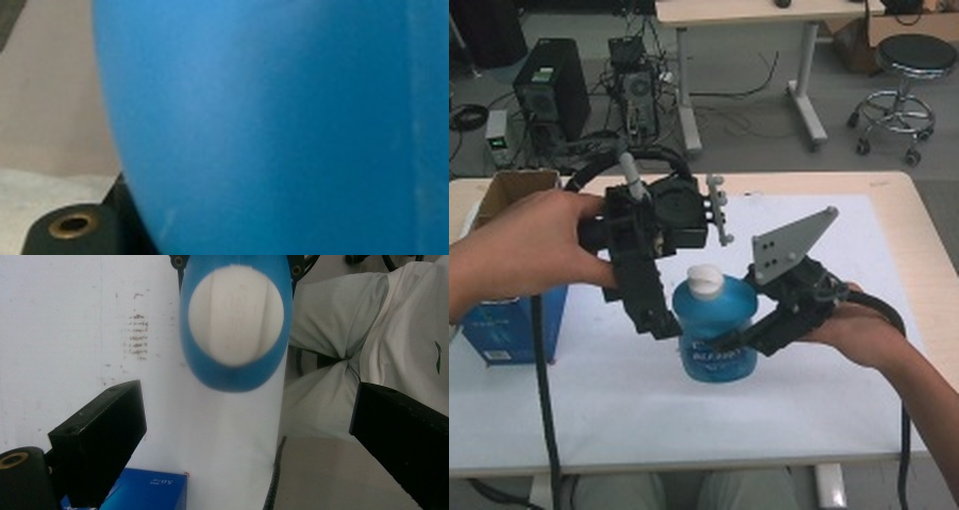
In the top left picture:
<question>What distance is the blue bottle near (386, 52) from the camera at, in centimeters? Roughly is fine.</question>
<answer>4 centimeters</answer>
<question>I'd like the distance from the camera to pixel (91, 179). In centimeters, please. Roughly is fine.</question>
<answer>50 centimeters</answer>
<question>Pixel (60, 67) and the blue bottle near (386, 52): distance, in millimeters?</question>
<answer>1359 millimeters</answer>
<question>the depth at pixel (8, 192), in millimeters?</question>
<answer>485 millimeters</answer>
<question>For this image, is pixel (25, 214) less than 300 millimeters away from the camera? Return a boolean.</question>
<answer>False</answer>
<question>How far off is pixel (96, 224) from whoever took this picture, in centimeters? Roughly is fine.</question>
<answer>8 centimeters</answer>
